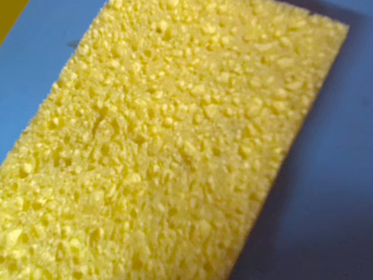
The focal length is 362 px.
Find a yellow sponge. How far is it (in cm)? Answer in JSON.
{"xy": [152, 154], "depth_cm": 10.7}
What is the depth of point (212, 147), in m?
0.10
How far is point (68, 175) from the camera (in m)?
0.11
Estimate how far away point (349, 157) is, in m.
0.11
